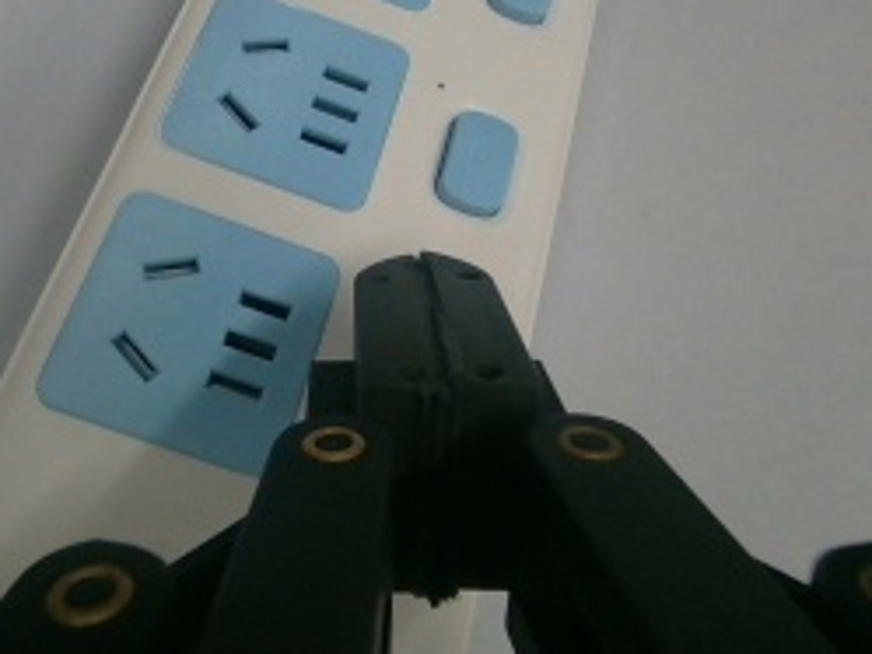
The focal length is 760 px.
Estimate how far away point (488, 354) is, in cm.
8.1
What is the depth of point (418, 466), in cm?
7.9
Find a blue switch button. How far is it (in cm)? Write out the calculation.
Location: (478, 159)
Edge pixels: (442, 155), (510, 172)
Span in pixels = √((510 - 442)² + (172 - 155)²) = 70 px
Real span ≈ 1.2 cm
Depth = focal length × real span / span in pixels = 760 × 1.2 / 70 = 13.0 cm
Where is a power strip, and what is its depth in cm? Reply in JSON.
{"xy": [348, 127], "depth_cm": 12.5}
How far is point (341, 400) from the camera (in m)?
0.089
